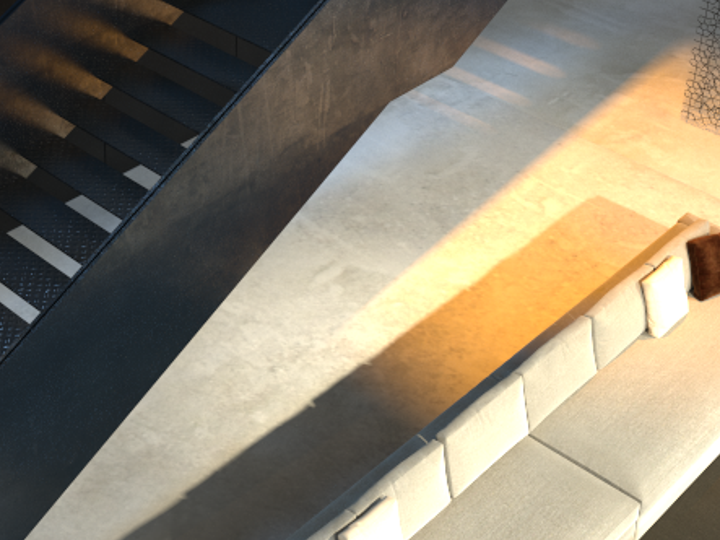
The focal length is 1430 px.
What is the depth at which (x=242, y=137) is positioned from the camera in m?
7.52

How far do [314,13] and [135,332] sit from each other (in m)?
1.92

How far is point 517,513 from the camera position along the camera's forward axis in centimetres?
800

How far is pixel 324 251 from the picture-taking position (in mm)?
10371

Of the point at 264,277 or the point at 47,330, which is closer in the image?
the point at 47,330

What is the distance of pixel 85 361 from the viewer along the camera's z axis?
7.32m

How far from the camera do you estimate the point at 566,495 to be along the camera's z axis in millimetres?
8127

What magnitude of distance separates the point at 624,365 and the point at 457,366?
1074 mm

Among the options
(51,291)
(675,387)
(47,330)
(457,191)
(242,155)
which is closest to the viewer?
(47,330)

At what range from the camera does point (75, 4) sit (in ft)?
28.0

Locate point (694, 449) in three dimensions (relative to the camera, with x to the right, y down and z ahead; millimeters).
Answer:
(1861, 965, 8567)

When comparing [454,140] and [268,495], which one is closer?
[268,495]

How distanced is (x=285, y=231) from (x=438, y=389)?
1873mm

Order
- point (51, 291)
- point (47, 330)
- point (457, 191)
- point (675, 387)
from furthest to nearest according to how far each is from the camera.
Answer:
1. point (457, 191)
2. point (675, 387)
3. point (51, 291)
4. point (47, 330)

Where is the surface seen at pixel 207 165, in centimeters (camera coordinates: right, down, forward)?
(-79, -53, 738)

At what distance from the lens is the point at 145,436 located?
8775mm

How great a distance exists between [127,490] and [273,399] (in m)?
1.14

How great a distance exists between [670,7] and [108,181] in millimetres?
7268

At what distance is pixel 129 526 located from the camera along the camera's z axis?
8.22 metres

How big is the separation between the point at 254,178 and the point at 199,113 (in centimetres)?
111

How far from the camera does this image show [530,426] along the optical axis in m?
8.51

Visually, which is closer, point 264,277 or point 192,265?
point 192,265

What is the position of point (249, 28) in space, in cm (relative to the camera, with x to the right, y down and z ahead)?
(-69, -151, 894)
